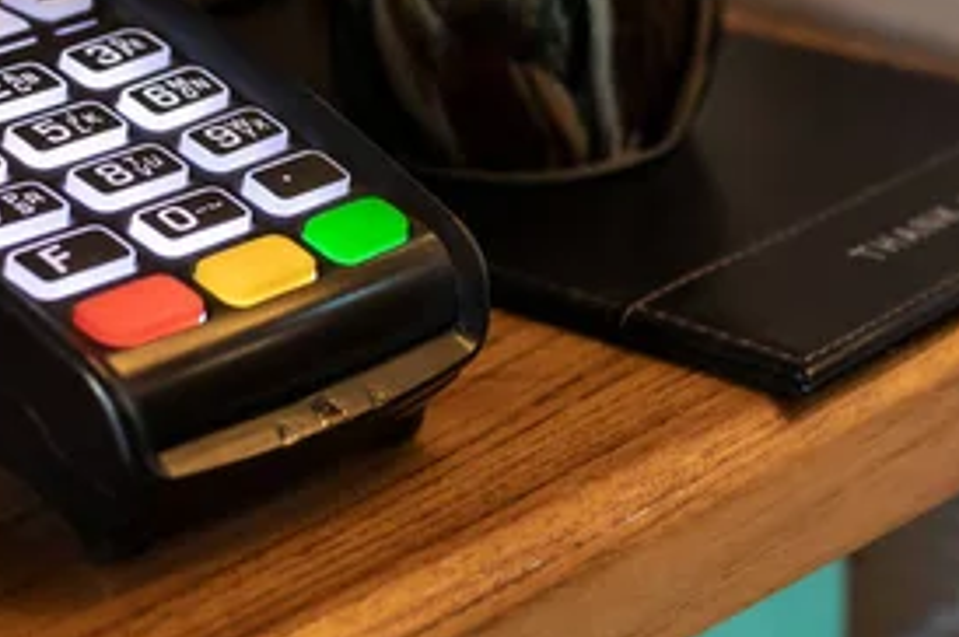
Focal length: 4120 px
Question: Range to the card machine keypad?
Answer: 63.3 cm

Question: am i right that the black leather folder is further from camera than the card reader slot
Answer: yes

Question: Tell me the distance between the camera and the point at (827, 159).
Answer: 73.5 cm

